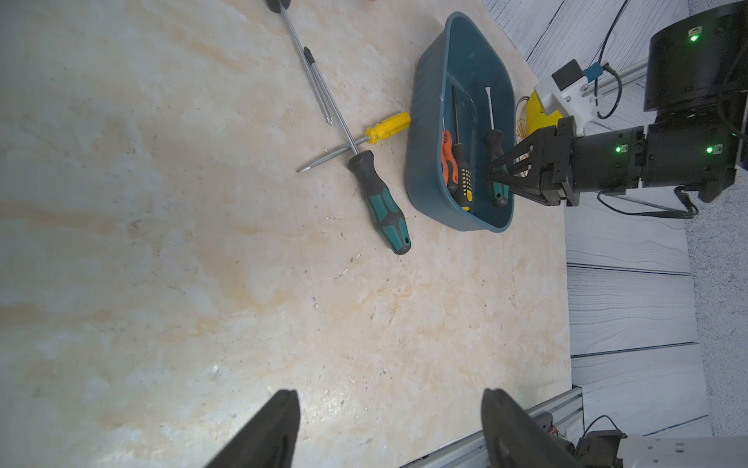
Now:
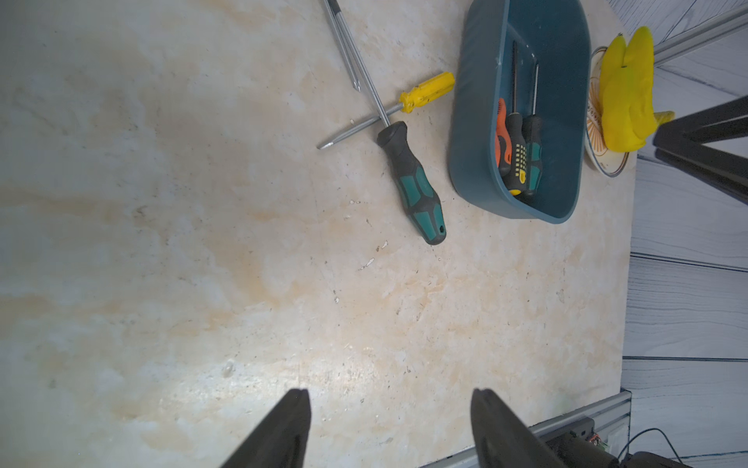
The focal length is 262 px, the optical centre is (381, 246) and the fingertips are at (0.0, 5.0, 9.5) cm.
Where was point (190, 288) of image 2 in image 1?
[180, 295]
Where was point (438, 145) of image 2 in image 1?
[400, 171]
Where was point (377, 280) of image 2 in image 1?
[352, 287]
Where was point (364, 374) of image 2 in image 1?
[343, 376]
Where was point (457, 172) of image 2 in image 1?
[413, 190]
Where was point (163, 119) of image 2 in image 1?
[158, 144]
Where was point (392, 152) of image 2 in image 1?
[361, 176]
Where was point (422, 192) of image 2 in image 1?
[388, 209]
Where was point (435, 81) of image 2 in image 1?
[395, 119]
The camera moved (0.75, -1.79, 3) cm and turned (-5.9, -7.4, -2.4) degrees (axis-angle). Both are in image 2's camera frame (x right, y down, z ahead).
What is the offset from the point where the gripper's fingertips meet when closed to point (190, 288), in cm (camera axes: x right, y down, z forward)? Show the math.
In image 1: (180, 295)
Lens distortion: small
Corrected for the turn = (180, 295) rotated by (5.9, 7.4, 2.4) degrees = (230, 258)
Parallax in x = 230 − 190 = 40 px
Pixels from centre = 230 − 381 = -151 px
Depth = (focal length × move right − pixels from centre × move ahead) / parallax = (262 × 0.75 − (-151) × 3) / 40 = (196.5 − (-453)) / 40 = 649.5 / 40 = 16.2 cm
Right of the camera ≈ -11.9 cm
Down from the camera ≈ 2.4 cm
Offset = (right, down, depth) − fingertips = (-11.9, 2.4, 16.2) − (0.0, 5.0, 9.5) = (-11.9, -2.6, 6.7) cm
If I closed now, would that point be between the fingertips? no
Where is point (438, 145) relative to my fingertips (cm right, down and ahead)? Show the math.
In image 1: (400, 171)
Lens distortion: small
Corrected for the turn = (400, 171) rotated by (5.9, 7.4, 2.4) degrees = (440, 141)
Parallax in y = 141 − 145 = -4 px, too small to triangulate
Depth ≈ 27.9 cm
Right of the camera ≈ 6.1 cm
Down from the camera ≈ -10.1 cm
Offset = (right, down, depth) − fingertips = (6.1, -10.1, 27.9) − (0.0, 5.0, 9.5) = (6.1, -15.1, 18.4) cm
If I closed now, would that point be between the fingertips? no
